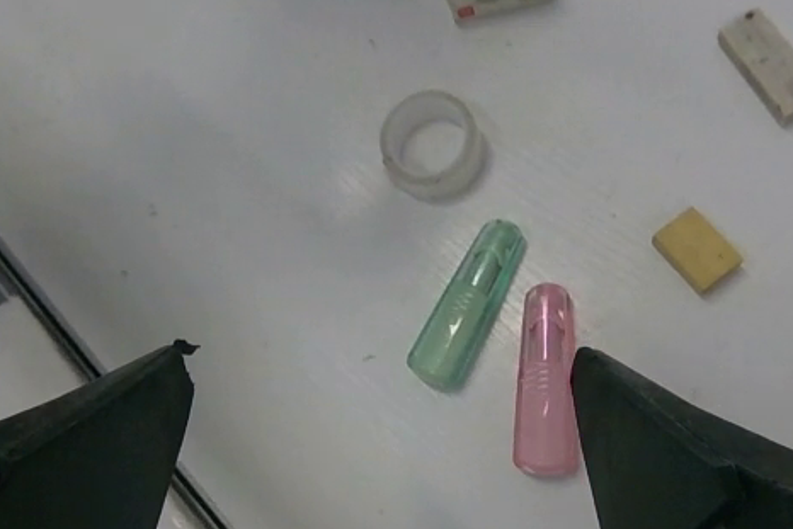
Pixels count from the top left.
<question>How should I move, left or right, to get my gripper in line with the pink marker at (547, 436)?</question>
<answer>Right.</answer>
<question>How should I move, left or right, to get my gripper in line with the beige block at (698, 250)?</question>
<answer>Right.</answer>
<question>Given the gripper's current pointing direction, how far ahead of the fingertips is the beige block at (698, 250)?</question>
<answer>About 114 mm.</answer>
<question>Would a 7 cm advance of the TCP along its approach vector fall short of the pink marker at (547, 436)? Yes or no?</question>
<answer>No.</answer>
